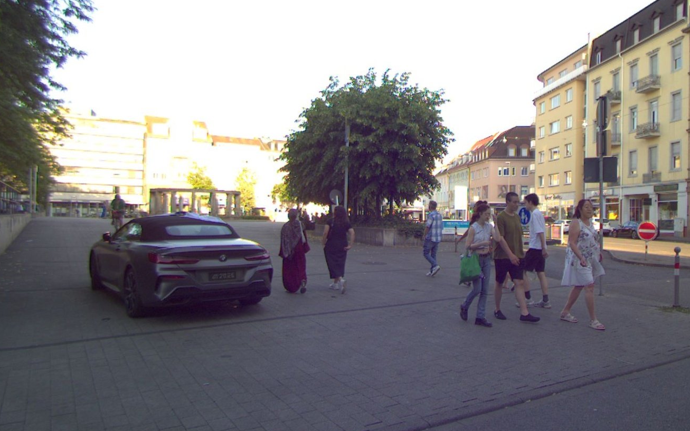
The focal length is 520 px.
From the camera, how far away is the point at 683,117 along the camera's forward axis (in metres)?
38.3

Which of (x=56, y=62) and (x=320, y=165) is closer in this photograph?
(x=56, y=62)

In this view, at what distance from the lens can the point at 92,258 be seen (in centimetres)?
987

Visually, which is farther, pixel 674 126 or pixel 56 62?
pixel 674 126

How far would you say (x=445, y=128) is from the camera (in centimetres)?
2103

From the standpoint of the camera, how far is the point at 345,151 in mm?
21290

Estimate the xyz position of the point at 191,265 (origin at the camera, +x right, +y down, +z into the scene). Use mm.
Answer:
(-2013, 636, 7294)

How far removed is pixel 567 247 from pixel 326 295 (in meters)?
4.06

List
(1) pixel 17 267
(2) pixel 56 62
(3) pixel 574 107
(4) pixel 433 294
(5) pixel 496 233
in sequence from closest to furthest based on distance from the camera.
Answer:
1. (5) pixel 496 233
2. (4) pixel 433 294
3. (1) pixel 17 267
4. (2) pixel 56 62
5. (3) pixel 574 107

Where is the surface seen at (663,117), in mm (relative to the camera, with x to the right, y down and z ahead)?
(26798, -7894, 40652)

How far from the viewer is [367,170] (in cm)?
2089

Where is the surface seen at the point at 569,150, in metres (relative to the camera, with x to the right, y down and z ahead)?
(25.89, -7.26, 57.20)

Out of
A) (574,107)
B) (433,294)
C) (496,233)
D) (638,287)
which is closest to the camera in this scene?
(496,233)

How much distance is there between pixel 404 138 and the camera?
67.3 ft

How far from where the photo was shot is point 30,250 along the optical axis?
1498cm

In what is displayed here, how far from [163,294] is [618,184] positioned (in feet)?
162

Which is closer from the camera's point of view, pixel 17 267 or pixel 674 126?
pixel 17 267

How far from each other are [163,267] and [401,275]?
5639 millimetres

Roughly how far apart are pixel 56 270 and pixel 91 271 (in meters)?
2.15

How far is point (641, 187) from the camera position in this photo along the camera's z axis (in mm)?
43667

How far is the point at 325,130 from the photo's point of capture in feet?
76.2

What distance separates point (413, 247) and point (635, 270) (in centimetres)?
793

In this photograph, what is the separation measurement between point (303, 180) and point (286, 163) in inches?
55.9
